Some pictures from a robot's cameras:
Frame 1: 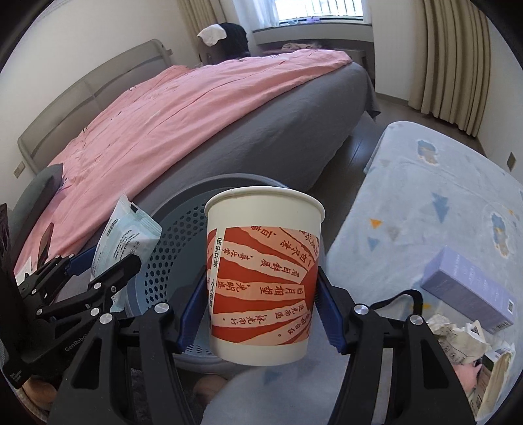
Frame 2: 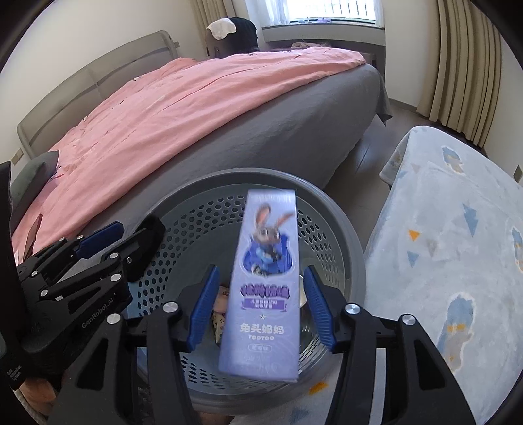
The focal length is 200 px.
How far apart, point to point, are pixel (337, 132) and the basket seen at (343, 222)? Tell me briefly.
Close to 44cm.
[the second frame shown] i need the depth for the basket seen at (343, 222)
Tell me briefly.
Looks like 17cm.
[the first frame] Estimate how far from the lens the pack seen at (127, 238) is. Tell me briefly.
14cm from the camera.
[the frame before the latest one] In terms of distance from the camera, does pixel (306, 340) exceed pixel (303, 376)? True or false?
false
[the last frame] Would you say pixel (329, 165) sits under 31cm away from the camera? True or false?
false
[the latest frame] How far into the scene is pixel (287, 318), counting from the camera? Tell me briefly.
9cm, roughly.
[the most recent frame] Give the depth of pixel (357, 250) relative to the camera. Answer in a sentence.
I'd estimate 15cm.
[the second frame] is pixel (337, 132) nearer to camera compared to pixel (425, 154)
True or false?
false
